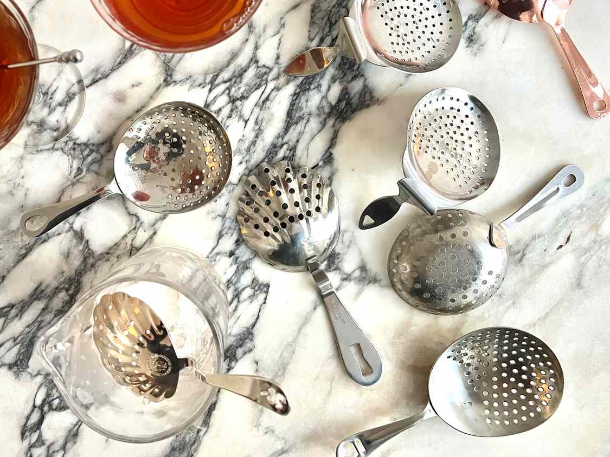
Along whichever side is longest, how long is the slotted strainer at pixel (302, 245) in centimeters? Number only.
16
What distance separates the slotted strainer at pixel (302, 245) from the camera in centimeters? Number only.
59
